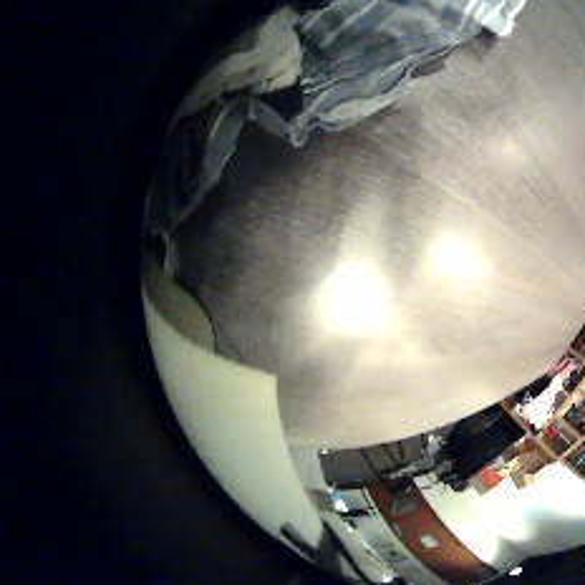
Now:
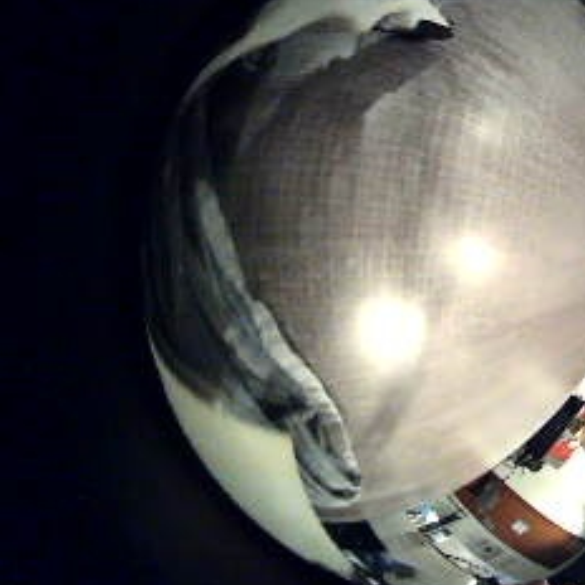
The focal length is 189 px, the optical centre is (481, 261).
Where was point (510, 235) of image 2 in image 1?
[561, 124]
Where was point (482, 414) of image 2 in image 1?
[495, 272]
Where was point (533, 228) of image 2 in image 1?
[570, 133]
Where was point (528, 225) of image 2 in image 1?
[568, 129]
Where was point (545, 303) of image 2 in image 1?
[564, 196]
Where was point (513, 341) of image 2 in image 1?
[542, 200]
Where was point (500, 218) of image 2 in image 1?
[559, 111]
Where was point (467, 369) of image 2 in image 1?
[515, 185]
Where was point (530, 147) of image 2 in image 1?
[577, 98]
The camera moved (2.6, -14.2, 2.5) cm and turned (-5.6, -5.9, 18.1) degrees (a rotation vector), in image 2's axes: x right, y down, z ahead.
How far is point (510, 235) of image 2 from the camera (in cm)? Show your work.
Same point in image 1: (561, 124)
Lens distortion: too large to triangulate
Estimated depth ≈ 9.6 cm
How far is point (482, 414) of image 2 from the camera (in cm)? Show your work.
Same point in image 1: (495, 272)
Lens distortion: too large to triangulate
Estimated depth ≈ 13.3 cm
